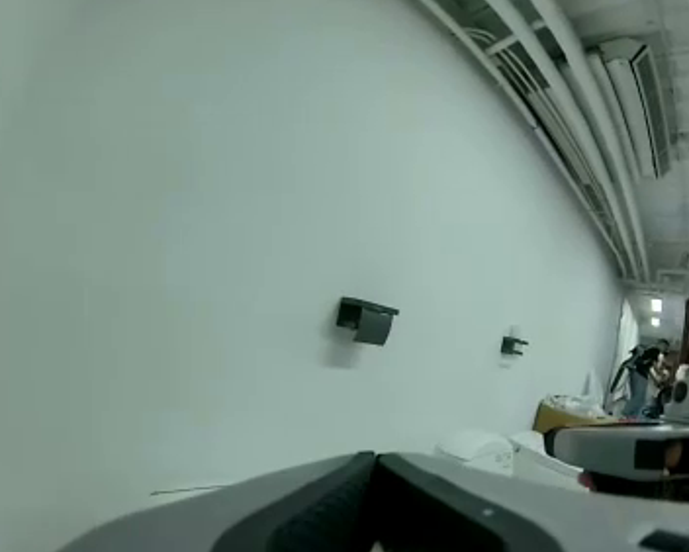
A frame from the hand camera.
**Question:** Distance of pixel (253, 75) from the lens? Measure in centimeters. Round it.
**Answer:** 81 cm

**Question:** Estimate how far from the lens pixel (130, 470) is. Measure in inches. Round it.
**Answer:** 24 in

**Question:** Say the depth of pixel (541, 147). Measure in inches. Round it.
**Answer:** 72 in

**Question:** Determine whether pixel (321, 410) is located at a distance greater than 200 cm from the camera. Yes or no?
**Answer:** no

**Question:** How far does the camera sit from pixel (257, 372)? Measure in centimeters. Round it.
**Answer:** 82 cm

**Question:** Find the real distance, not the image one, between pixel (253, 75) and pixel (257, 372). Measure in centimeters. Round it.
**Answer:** 88 cm

